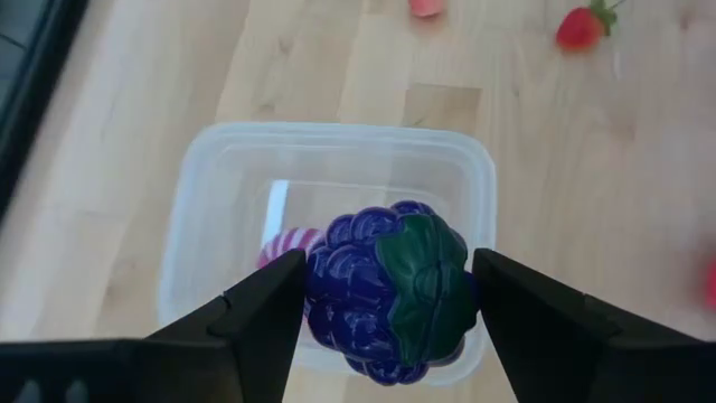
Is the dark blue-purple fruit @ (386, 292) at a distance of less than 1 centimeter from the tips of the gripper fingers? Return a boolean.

False

